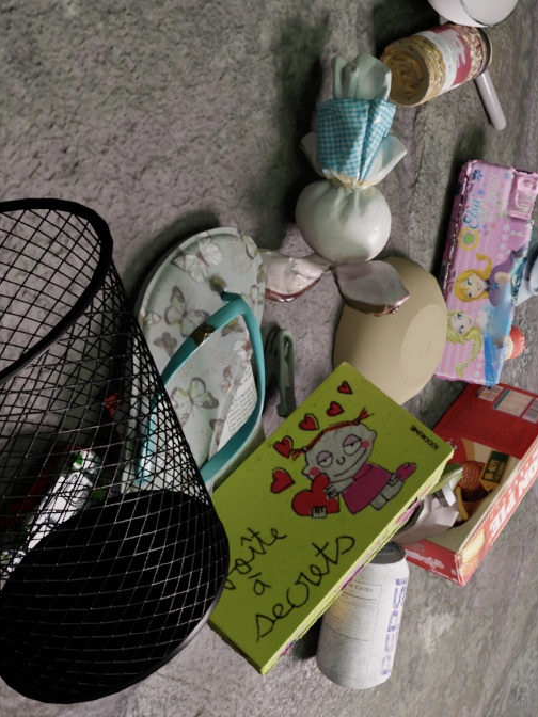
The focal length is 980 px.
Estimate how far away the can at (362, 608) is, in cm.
98.2
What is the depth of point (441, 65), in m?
0.832
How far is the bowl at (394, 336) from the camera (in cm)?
93.8
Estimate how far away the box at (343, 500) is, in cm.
76.8
